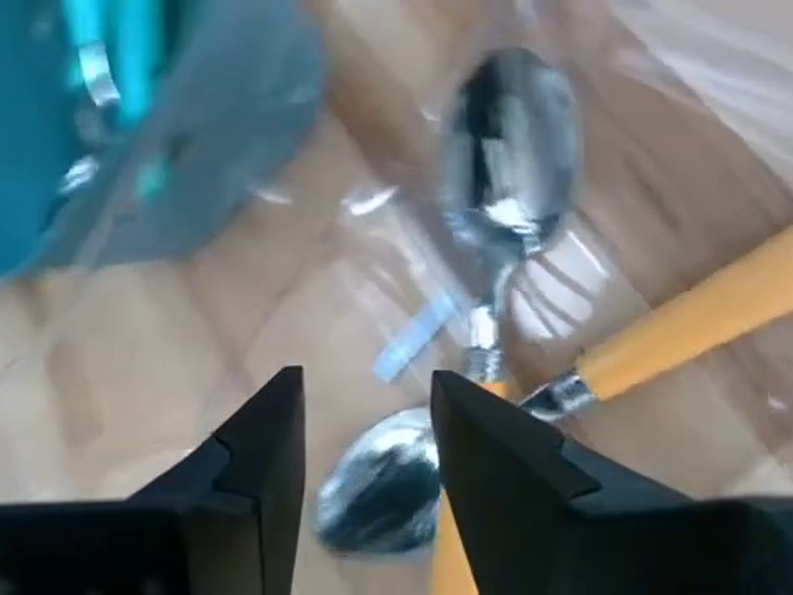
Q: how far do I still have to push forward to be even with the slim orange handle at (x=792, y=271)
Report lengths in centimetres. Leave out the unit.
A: 2.9
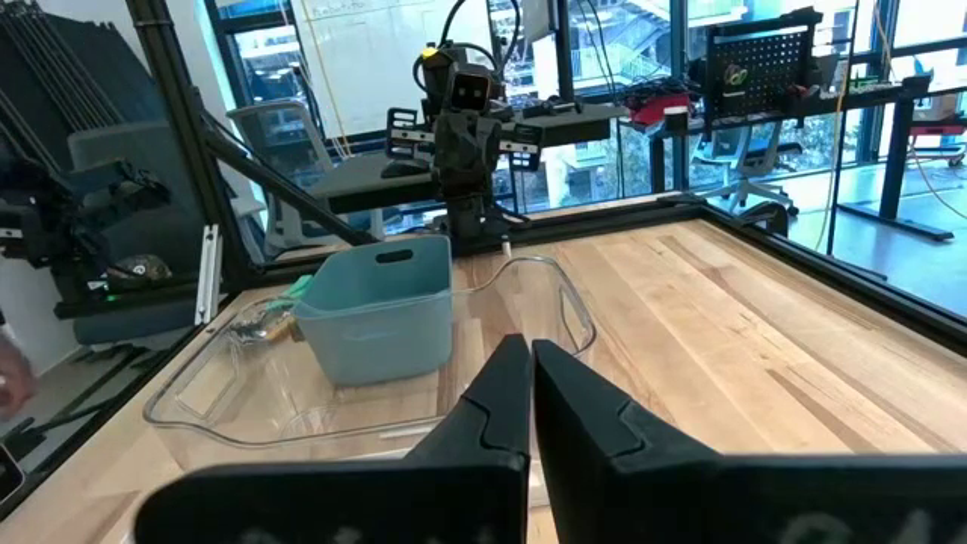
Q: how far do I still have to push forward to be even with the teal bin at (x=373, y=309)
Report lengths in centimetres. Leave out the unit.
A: 28.0
